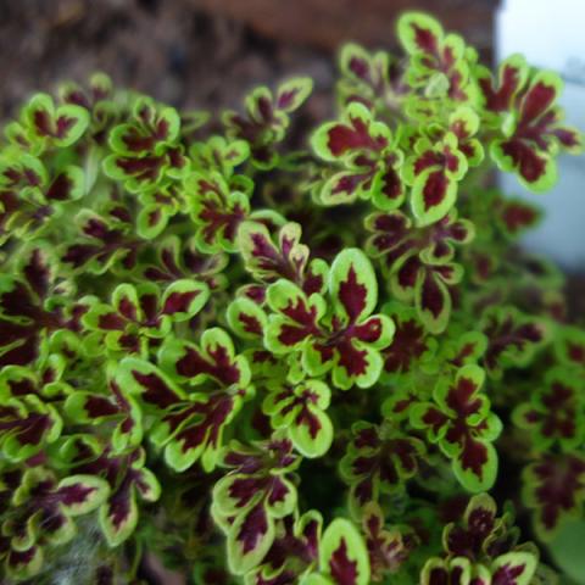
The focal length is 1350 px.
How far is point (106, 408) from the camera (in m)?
0.382
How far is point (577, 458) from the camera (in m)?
0.449
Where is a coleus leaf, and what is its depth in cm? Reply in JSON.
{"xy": [339, 327], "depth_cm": 38.0}
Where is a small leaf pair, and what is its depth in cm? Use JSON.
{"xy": [188, 406], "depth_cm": 37.5}
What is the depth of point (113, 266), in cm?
41.7
